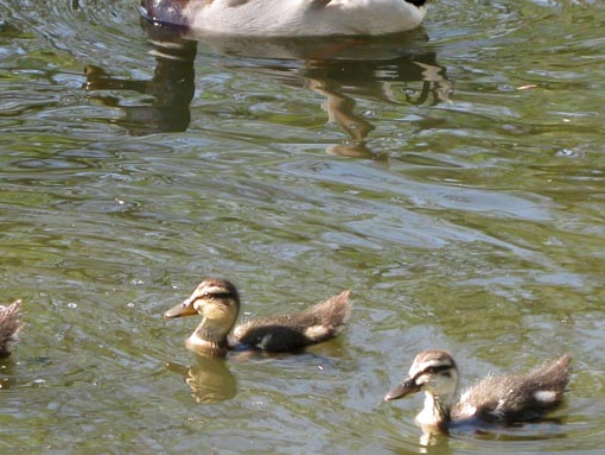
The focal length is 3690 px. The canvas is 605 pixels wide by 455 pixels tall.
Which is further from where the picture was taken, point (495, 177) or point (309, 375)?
point (495, 177)

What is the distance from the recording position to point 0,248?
14640 mm

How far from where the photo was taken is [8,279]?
14183mm

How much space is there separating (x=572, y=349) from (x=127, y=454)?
6.74 feet

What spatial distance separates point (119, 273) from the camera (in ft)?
46.8

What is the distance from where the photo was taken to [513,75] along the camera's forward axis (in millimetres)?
19250

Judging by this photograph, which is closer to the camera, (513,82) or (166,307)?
(166,307)

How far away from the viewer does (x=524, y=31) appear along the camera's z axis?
20.5 meters

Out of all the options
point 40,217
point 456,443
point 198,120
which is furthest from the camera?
point 198,120

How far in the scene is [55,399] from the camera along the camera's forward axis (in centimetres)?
1271

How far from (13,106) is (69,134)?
28.3 inches

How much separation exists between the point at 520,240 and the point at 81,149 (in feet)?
9.19

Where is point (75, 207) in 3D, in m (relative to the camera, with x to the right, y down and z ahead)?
(-0.95, -0.08, 15.40)

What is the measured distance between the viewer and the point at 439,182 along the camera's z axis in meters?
16.3

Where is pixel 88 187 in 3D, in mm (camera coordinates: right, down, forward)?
(-924, -174, 15937)

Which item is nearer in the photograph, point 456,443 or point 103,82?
point 456,443

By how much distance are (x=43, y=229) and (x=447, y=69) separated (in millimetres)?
5261

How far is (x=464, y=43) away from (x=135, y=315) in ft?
23.3

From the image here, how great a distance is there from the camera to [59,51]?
19787 millimetres

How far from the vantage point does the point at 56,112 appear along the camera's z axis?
18.0m

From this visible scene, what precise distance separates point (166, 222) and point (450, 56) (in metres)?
5.32

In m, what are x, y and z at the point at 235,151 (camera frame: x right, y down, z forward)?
(-0.31, -0.35, 17.06)

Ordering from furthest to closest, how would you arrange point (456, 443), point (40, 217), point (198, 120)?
point (198, 120) > point (40, 217) > point (456, 443)
